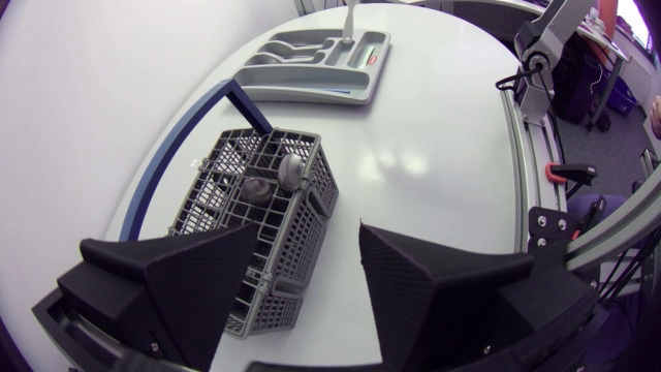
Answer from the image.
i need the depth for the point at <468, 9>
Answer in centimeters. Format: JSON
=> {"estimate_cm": 138.7}
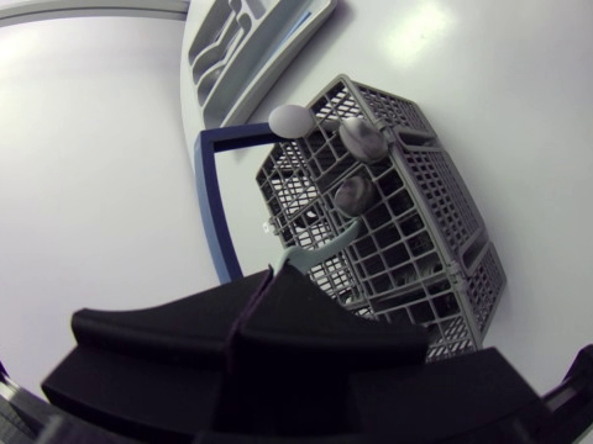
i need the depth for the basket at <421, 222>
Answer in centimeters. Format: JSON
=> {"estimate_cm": 16.4}
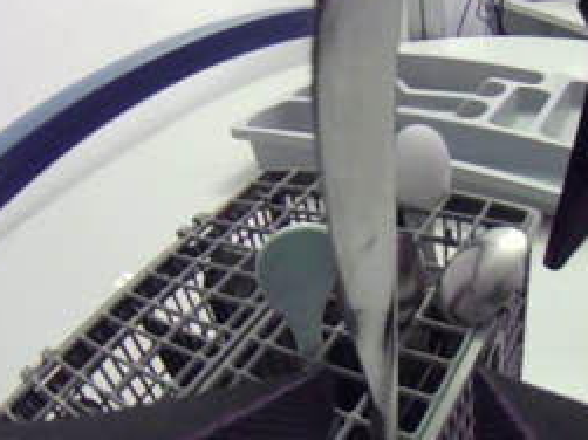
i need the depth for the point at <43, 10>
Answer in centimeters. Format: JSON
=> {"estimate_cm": 60.3}
